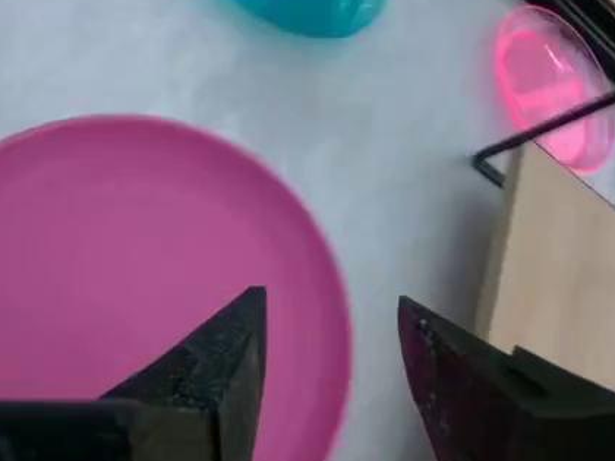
<question>Which is at less depth: the surface at (601, 220) or the magenta plate at (88, 278)? Answer in a sentence.</question>
<answer>When the surface at (601, 220) and the magenta plate at (88, 278) are compared by distance to the camera, the closer is the magenta plate at (88, 278).</answer>
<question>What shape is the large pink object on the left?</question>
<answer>Round, like a disc</answer>
<question>The surface at (167, 40) and the surface at (16, 100): which is further from the camera? Answer in a sentence.</question>
<answer>Of the surface at (167, 40) and the surface at (16, 100), the one with the larger depth is the surface at (167, 40).</answer>
<question>Which would the camera see as farther away: the surface at (311, 455) or the surface at (296, 59)? Answer in a sentence.</question>
<answer>When the surface at (311, 455) and the surface at (296, 59) are compared by camera distance, the farther is the surface at (296, 59).</answer>
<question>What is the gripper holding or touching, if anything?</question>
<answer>The gripper does not appear to be holding anything.</answer>
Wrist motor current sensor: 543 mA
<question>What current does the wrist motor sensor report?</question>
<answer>543 mA</answer>
<question>Please verify whether the lens is less than 0.14 m from the surface at (237, 231). (Y/N)</question>
<answer>N.</answer>
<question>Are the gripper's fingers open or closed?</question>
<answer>Open</answer>
